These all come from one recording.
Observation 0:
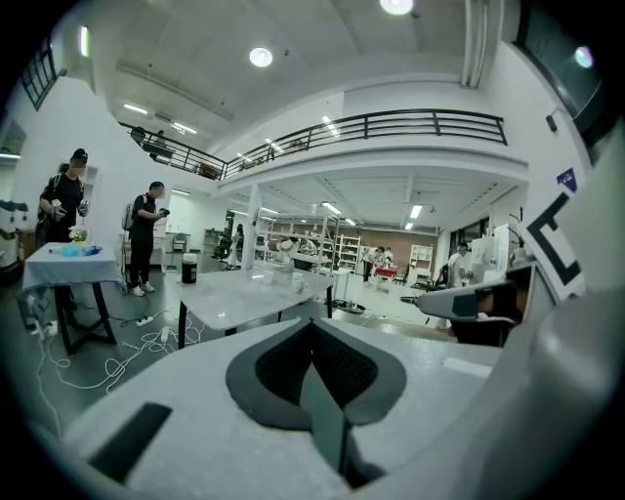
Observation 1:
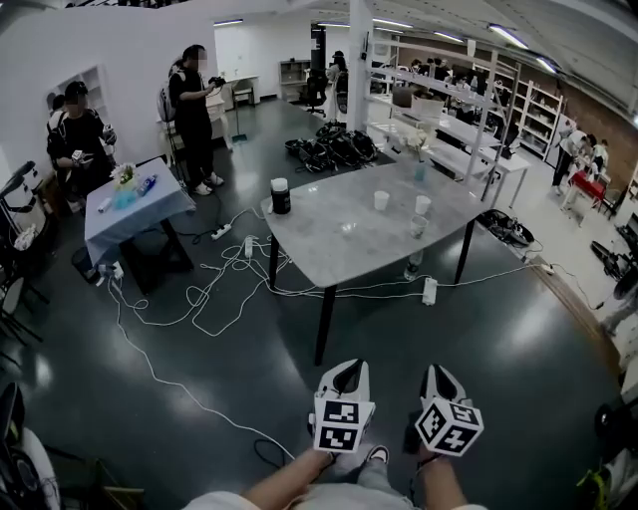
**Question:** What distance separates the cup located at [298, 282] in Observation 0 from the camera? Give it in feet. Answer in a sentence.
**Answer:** The camera is 2.7 ft from the cup located at [298, 282] in Observation 0.

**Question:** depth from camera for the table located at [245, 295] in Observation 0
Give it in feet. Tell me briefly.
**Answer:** 2.3 ft or so.

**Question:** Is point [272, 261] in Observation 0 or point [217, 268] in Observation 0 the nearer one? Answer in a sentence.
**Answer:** Point [217, 268] in Observation 0 is nearer.

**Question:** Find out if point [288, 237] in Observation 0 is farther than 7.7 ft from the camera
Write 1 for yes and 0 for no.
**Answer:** 1

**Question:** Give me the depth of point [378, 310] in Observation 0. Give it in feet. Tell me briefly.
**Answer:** Roughly 9.7 ft.

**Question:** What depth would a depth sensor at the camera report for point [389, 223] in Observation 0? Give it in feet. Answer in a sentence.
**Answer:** That's 19.7 ft.

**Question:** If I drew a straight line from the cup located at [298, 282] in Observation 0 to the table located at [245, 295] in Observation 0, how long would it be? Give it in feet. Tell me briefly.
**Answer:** Around 1.0 ft.

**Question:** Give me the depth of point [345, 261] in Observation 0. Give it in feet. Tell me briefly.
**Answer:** About 19.9 ft from the camera.

